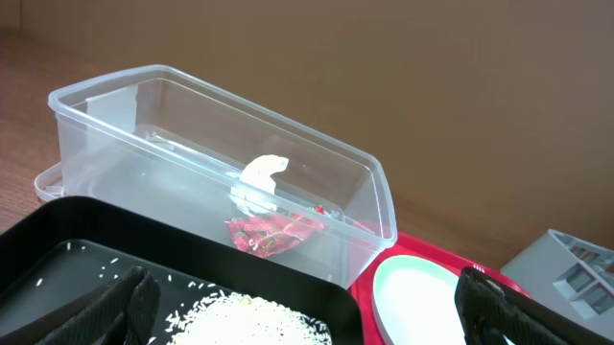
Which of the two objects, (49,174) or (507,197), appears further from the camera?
(507,197)

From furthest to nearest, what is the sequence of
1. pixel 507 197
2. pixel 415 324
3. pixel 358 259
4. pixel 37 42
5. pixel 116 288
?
1. pixel 507 197
2. pixel 37 42
3. pixel 415 324
4. pixel 358 259
5. pixel 116 288

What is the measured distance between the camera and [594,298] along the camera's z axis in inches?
15.38

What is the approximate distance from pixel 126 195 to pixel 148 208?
22 mm

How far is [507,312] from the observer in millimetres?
71

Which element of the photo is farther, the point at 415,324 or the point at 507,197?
the point at 507,197

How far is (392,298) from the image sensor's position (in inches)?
13.82

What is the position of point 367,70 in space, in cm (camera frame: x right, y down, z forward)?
(10.5, -18.2, 54.7)

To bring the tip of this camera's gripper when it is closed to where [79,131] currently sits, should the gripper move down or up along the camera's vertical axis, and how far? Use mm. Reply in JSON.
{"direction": "up", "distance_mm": 68}

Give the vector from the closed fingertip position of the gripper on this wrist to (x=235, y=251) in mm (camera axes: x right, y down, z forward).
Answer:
(-62, 34, 175)

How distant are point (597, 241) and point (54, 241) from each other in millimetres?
942

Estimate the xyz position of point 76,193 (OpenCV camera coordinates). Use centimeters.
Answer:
(-21.6, 1.8, 28.7)

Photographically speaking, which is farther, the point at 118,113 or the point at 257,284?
the point at 118,113

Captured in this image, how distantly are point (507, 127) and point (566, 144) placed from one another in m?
0.121

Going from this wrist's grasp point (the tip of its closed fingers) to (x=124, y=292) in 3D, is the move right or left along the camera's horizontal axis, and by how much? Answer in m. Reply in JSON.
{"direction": "left", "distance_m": 0.046}

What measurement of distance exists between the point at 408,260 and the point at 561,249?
0.775 ft

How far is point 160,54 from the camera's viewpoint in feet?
1.843

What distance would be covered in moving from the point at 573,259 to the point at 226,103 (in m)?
0.514

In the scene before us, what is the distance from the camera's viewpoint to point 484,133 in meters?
0.582

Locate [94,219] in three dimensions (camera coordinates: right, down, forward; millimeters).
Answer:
(-179, 39, 258)

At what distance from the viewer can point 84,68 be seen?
1.731 feet

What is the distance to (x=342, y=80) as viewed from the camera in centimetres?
55.9

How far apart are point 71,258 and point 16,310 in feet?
0.160

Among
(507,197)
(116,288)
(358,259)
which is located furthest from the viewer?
(507,197)

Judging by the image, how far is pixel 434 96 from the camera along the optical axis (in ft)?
1.834

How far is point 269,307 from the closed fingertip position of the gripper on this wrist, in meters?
0.210

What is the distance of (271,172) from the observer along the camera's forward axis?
1.255ft
